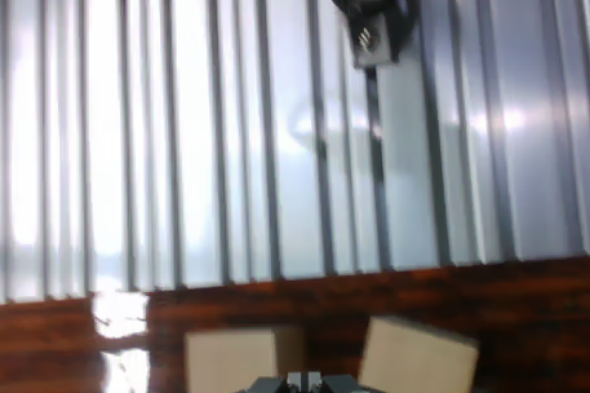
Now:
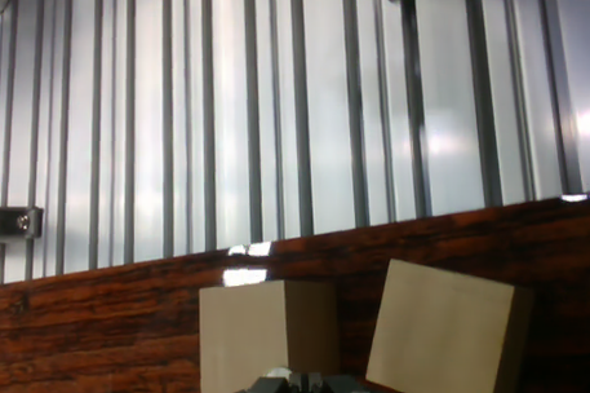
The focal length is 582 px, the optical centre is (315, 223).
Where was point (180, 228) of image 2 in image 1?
[143, 262]
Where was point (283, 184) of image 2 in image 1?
[251, 228]
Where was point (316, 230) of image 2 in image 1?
[286, 273]
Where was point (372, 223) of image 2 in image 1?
[338, 269]
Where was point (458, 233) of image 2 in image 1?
[415, 286]
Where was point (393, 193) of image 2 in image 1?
[356, 241]
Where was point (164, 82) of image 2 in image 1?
[122, 115]
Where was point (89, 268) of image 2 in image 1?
[42, 296]
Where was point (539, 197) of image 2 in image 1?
[482, 256]
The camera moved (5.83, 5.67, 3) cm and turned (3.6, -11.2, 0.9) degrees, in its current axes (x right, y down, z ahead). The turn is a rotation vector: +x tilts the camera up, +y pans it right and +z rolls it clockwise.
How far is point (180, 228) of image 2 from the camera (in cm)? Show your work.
Match in image 1: (143, 262)
Lens distortion: small
With the camera's turn undone = (143, 262) rotated by (-3.6, 11.2, -0.9) degrees = (262, 299)
Disparity in x = 262 - 180 = 82 px
Pixels from centre = 262 - 315 = -53 px
Depth = (focal length × move right - pixels from centre × move ahead) / disparity = (582 × 5.83 - (-53) × 3) / 82 = (3393.06 - (-159)) / 82 = 3552.06 / 82 = 43.3 cm
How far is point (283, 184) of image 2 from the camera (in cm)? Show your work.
Match in image 1: (251, 228)
Lens distortion: small
With the camera's turn undone = (251, 228) rotated by (-3.6, 11.2, -0.9) degrees = (366, 265)
Disparity in x = 366 - 283 = 83 px
Pixels from centre = 366 - 315 = 51 px
Depth = (focal length × move right - pixels from centre × move ahead) / disparity = (582 × 5.83 - 51 × 3) / 83 = (3393.06 - 153) / 83 = 3240.06 / 83 = 39.0 cm
